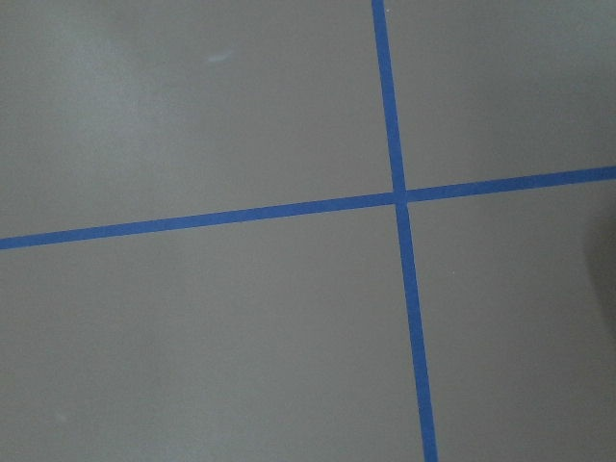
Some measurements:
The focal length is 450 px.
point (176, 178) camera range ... 0.40m
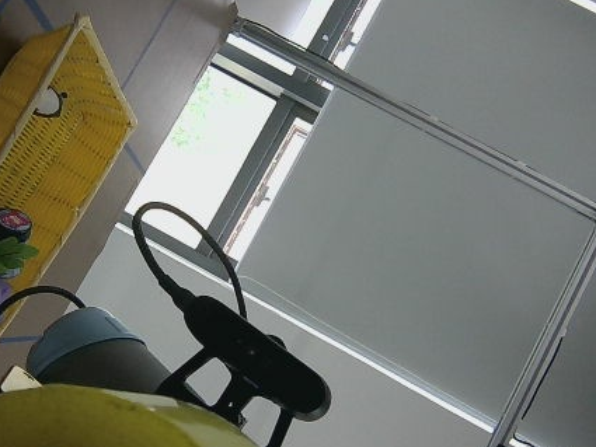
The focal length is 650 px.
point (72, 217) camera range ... 0.86m
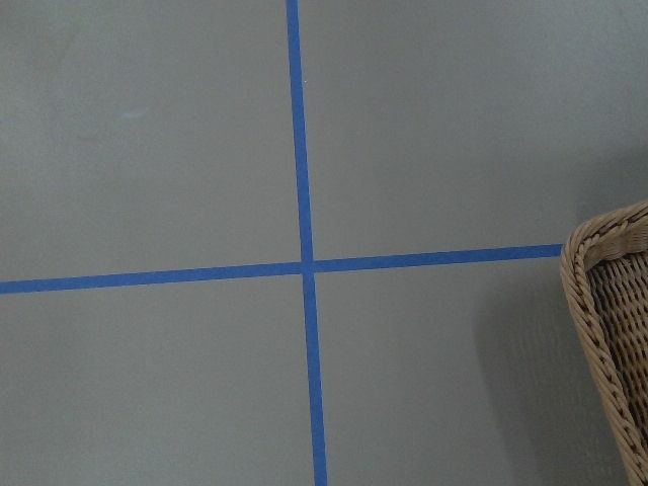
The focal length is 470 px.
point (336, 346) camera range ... 0.39m
